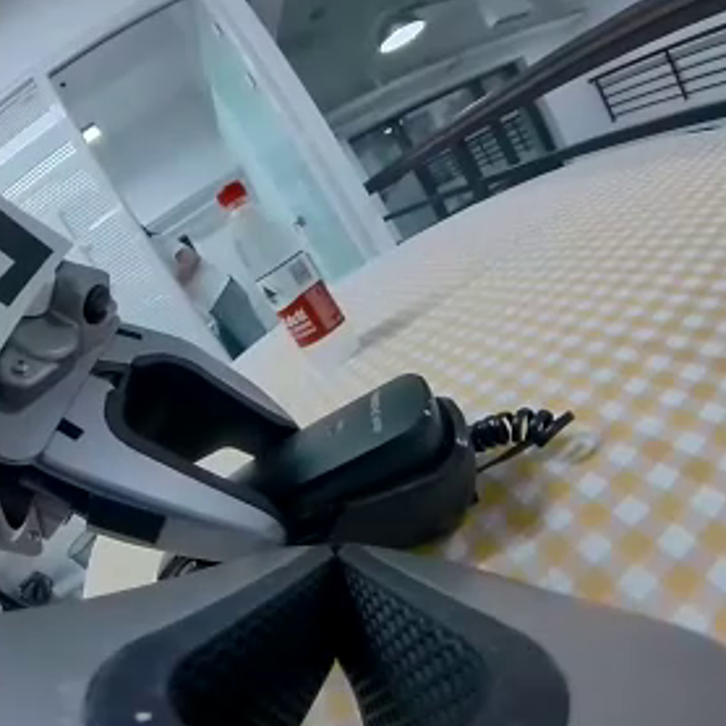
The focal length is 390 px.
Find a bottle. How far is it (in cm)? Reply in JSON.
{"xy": [278, 262], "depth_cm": 39.5}
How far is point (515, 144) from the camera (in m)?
5.321
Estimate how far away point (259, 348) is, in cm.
79.9
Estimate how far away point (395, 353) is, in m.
0.366
